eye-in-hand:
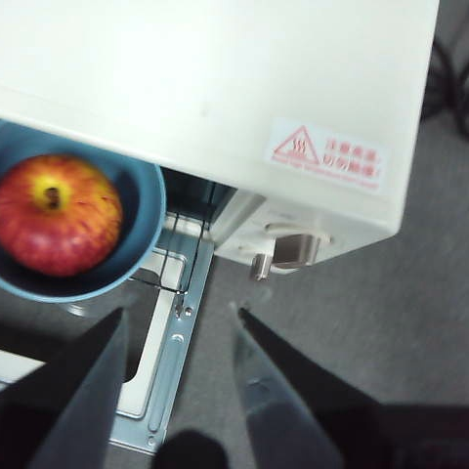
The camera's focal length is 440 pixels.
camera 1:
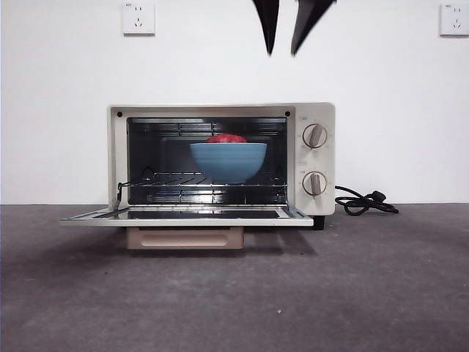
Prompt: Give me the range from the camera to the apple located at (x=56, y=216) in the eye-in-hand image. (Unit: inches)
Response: 9.6 inches

